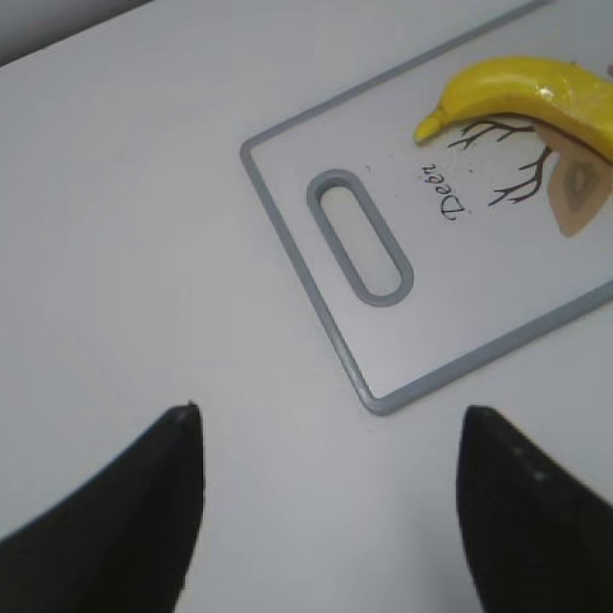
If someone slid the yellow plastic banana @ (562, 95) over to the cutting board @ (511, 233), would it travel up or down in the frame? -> Down.
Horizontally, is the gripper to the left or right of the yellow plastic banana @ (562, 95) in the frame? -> Left.
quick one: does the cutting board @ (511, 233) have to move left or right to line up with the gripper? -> Left.
